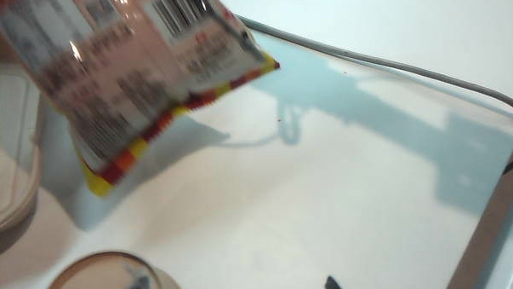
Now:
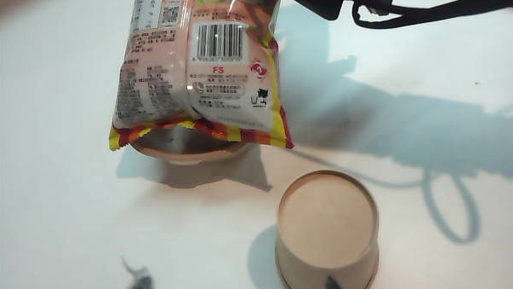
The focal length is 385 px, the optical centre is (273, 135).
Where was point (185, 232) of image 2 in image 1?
out of view
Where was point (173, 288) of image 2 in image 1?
out of view
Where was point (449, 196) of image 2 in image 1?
[257, 237]
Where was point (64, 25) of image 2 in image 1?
out of view
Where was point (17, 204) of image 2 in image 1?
out of view
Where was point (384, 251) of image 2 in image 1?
out of view
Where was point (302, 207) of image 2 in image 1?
out of view
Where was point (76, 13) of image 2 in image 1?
out of view
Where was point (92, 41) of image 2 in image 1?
out of view
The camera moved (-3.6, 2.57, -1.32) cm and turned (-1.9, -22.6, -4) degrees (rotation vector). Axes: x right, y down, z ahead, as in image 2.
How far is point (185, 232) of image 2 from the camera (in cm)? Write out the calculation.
Match in image 1: out of view, so can't triangulate
Depth by eye ~ 30.7 cm
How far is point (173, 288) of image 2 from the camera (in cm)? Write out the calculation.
Match in image 1: out of view, so can't triangulate
Depth by eye ~ 28.8 cm
